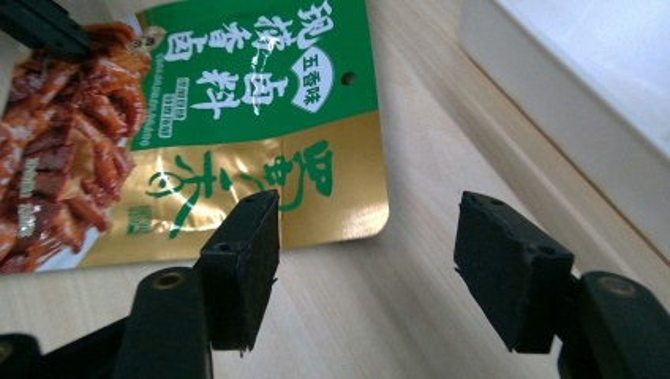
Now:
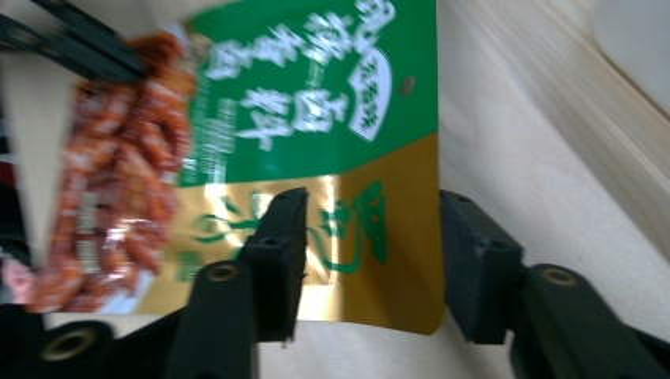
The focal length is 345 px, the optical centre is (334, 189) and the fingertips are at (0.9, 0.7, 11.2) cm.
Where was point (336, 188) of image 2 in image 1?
[278, 147]
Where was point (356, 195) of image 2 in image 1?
[299, 151]
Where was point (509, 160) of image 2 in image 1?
[410, 126]
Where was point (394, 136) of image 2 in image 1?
[336, 110]
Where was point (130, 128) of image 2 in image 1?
[80, 100]
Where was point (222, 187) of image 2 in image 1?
[175, 148]
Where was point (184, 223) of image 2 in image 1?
[136, 181]
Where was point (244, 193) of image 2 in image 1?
[195, 153]
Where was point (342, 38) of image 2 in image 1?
[284, 36]
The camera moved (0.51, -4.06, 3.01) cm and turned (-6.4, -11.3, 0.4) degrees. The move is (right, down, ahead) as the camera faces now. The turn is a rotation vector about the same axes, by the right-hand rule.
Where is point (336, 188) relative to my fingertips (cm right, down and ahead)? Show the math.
Same point in image 1: (278, 147)
Lens distortion: small
With the camera's turn undone = (278, 147) rotated by (6.4, 11.3, -0.4) degrees = (346, 108)
Parallax in y = 108 - 188 = -80 px
Pixels from centre = 108 - 189 = -81 px
Depth = (focal length * move down - pixels from centre * move ahead) / parallax = (345 * (-4.06) - (-81) * 3.01) / (-80) = (-1400.7 - (-243.81)) / (-80) = -1156.89 / (-80) = 14.5 cm
Right of the camera = (x - centre x) * depth / focal length = (336 - 334) * 14.5 / 345 = 0.1 cm
Down from the camera = (y - centre y) * depth / focal length = (188 - 189) * 14.5 / 345 = 0.0 cm
From the fingertips = (right, down, depth) - fingertips = (0.1, 0.0, 14.5) - (0.9, 0.7, 11.2) = (-0.8, -0.7, 3.3) cm
Between the fingers? no
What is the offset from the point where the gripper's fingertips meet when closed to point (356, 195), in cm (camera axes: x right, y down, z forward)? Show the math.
Same point in image 1: (299, 151)
Lens distortion: small
With the camera's turn undone = (299, 151) rotated by (6.4, 11.3, -0.4) degrees = (367, 111)
Parallax in y = 111 - 195 = -84 px
Pixels from centre = 111 - 189 = -78 px
Depth = (focal length * move down - pixels from centre * move ahead) / parallax = (345 * (-4.06) - (-78) * 3.01) / (-84) = (-1400.7 - (-234.78)) / (-84) = -1165.92 / (-84) = 13.9 cm
Right of the camera = (x - centre x) * depth / focal length = (356 - 334) * 13.9 / 345 = 0.9 cm
Down from the camera = (y - centre y) * depth / focal length = (195 - 189) * 13.9 / 345 = 0.2 cm
From the fingertips = (right, down, depth) - fingertips = (0.9, 0.2, 13.9) - (0.9, 0.7, 11.2) = (0.0, -0.5, 2.7) cm
Between the fingers? no
